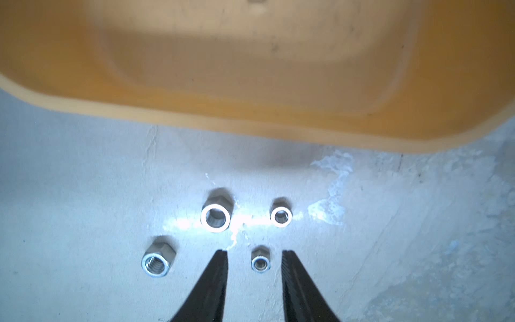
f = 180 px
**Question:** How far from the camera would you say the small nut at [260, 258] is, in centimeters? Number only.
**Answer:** 16.2

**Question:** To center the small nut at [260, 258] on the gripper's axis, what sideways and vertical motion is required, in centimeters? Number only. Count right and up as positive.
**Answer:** +0.4, -5.9

